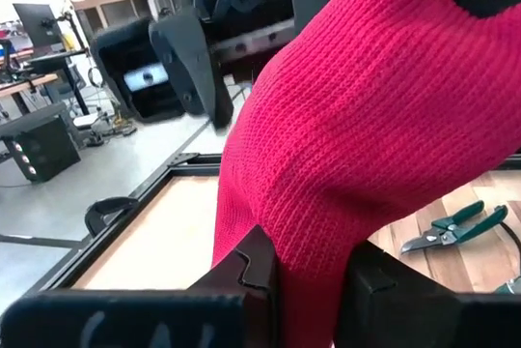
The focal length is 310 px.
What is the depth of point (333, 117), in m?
0.066
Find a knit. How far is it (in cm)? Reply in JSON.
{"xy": [397, 101], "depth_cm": 6.2}
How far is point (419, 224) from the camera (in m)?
0.455
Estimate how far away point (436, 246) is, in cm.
41.3
